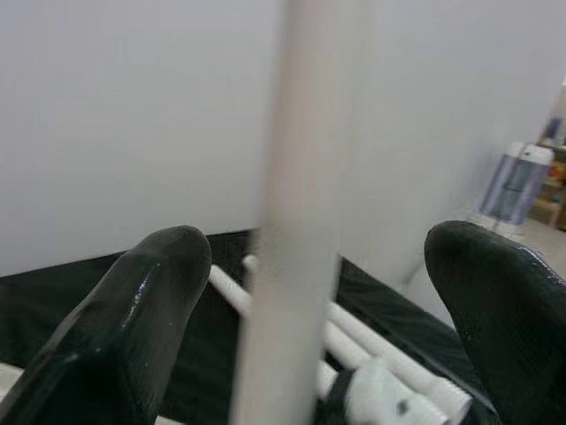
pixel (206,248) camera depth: 10.4 centimetres.
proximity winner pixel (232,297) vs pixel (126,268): Pixel (126,268).
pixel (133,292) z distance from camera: 6.3 centimetres.
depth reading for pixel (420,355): 51.0 centimetres.
